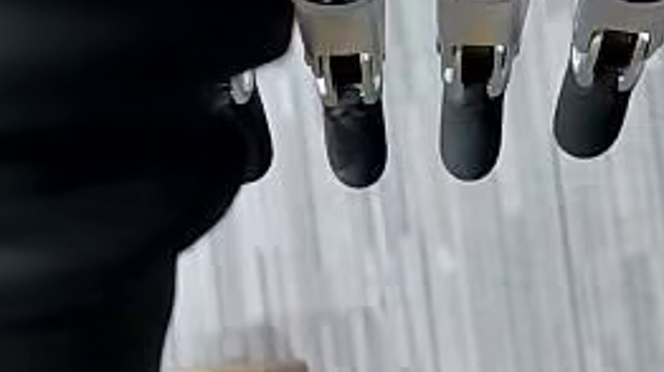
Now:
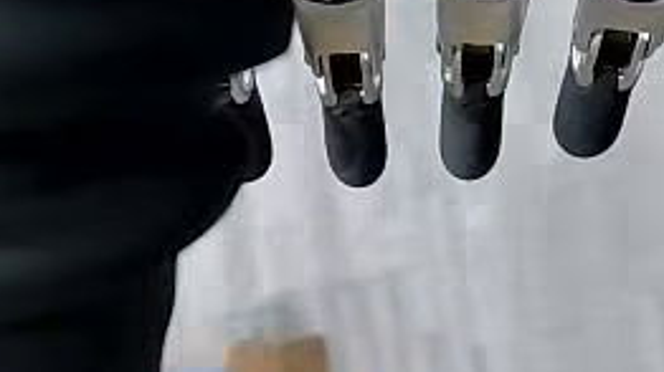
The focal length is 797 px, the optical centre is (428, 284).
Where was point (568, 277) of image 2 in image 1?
[528, 327]
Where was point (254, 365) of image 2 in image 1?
out of view
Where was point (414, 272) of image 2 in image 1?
[390, 311]
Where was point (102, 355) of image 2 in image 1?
on the gripper
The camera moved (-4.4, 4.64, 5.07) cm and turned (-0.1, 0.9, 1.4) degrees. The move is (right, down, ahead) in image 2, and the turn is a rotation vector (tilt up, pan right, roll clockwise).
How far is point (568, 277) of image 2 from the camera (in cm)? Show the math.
Match in image 1: (528, 327)
Lens distortion: small
Without the rotation = (528, 327) rotated by (0.1, -0.9, -1.4) degrees = (516, 323)
Shift in x = 516 - 568 = -52 px
Pixels from centre = 516 - 428 = 88 px
Depth = (focal length * move right - pixels from centre * move ahead) / shift = (797 * (-4.4) - 88 * 5.07) / (-52) = (-3506.8 - 446.16) / (-52) = -3952.96 / (-52) = 76.0 cm
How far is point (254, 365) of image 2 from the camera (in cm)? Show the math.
Match in image 1: out of view, so can't triangulate
Estimated depth ~ 99.2 cm
